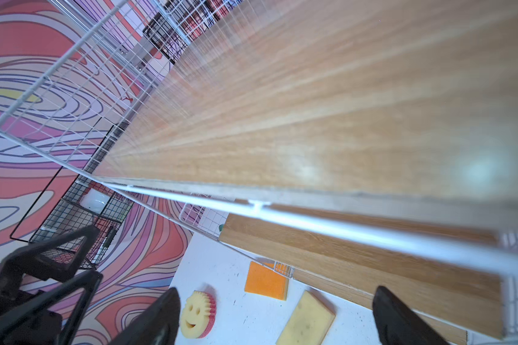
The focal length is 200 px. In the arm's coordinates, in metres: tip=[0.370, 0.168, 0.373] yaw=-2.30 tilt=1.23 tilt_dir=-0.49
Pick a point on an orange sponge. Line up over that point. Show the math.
Orange sponge: pixel (265, 282)
Going straight down, the gripper lands at: (393, 340)
Error right in the image ≈ -0.243 m
Error up in the image ≈ 0.114 m
Image right, in the arm's axes = (cos(yaw), sin(yaw)) = (cos(-2.30), sin(-2.30)) = (-0.666, -0.746)
Image up, in the arm's axes = (-sin(yaw), cos(yaw)) = (0.746, -0.666)
Move = error right × image right + error up × image up = -0.243 × (-0.666, -0.746) + 0.114 × (0.746, -0.666) = (0.247, 0.105) m
Target = tip + move = (0.370, 0.168) + (0.247, 0.105) = (0.617, 0.273) m
Distance to move = √(0.247² + 0.105²) = 0.268 m
Lined up before moving (within 0.02 m)? 0.268 ≥ 0.02, so no
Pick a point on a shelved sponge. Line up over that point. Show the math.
Shelved sponge: pixel (310, 322)
Going straight down, the gripper lands at: (393, 340)
Error right in the image ≈ -0.141 m
Error up in the image ≈ 0.033 m
Image right, in the arm's axes = (cos(yaw), sin(yaw)) = (cos(-2.30), sin(-2.30)) = (-0.666, -0.746)
Image up, in the arm's axes = (-sin(yaw), cos(yaw)) = (0.746, -0.666)
Move = error right × image right + error up × image up = -0.141 × (-0.666, -0.746) + 0.033 × (0.746, -0.666) = (0.119, 0.083) m
Target = tip + move = (0.370, 0.168) + (0.119, 0.083) = (0.489, 0.251) m
Distance to move = √(0.119² + 0.083²) = 0.145 m
Lined up before moving (within 0.02 m)? 0.145 ≥ 0.02, so no
